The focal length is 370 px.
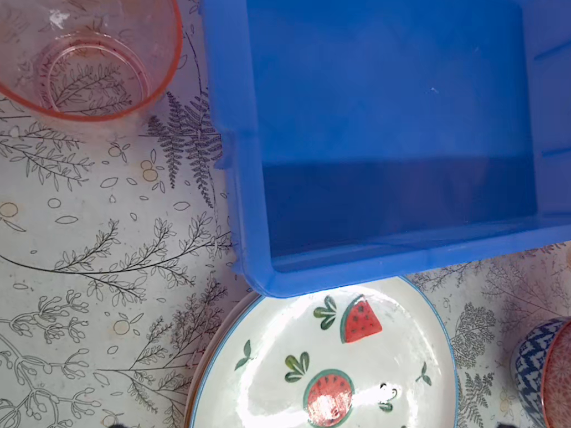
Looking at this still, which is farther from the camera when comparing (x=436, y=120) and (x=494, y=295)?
(x=494, y=295)

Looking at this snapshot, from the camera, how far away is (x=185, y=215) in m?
0.26

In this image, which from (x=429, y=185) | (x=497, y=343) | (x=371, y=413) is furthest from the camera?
(x=497, y=343)

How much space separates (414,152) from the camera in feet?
1.07

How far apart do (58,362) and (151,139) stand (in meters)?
0.14

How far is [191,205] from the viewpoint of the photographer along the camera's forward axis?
0.870 ft

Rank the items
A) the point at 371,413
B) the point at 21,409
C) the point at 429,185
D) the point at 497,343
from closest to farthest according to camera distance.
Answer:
the point at 21,409
the point at 371,413
the point at 429,185
the point at 497,343

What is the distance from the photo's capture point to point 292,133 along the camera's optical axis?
28.5 cm

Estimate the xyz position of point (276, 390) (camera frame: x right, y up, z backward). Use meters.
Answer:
(-0.005, -0.111, -0.246)

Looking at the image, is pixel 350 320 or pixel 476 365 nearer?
pixel 350 320

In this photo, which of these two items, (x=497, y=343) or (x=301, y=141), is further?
(x=497, y=343)

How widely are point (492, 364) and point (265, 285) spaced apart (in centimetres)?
30.7

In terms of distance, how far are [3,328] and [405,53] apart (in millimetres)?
345

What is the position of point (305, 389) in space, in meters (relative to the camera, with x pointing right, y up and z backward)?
(0.015, -0.115, -0.254)

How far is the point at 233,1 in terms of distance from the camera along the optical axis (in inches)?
7.08

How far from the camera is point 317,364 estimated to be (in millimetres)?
258

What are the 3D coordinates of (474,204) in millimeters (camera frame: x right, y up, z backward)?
(186, 8, -349)

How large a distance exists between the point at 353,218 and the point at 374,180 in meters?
0.04

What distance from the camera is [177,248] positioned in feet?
0.85

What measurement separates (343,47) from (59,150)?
0.701 ft

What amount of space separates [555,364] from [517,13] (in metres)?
0.33

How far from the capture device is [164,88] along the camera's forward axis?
0.17 m

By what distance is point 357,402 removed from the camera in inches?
10.50
